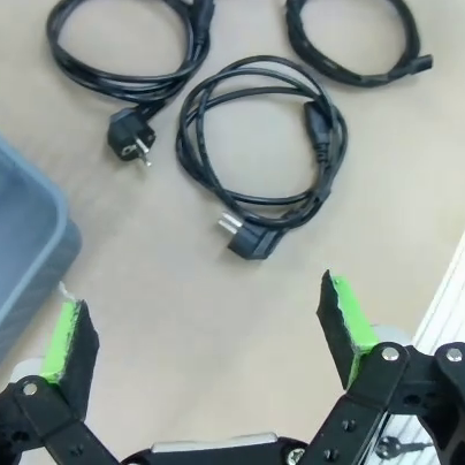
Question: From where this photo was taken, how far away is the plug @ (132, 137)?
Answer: about 0.339 metres

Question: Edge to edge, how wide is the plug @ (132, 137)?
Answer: about 0.041 metres

